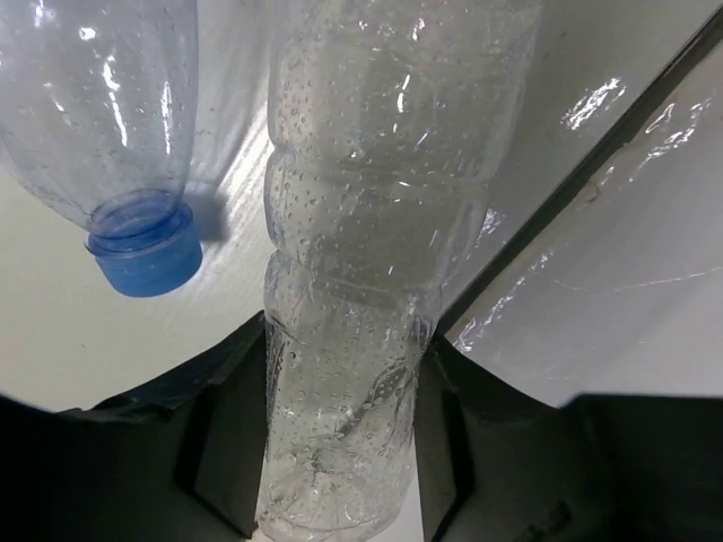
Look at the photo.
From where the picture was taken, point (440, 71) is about 12.1cm away.
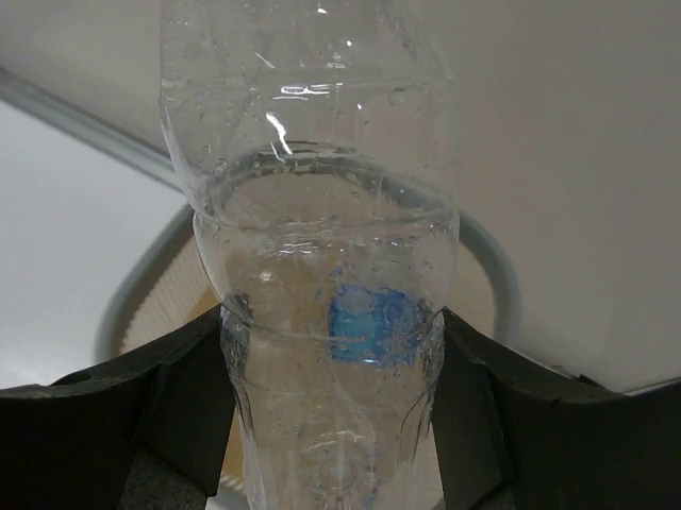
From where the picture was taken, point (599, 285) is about 46.7cm away.
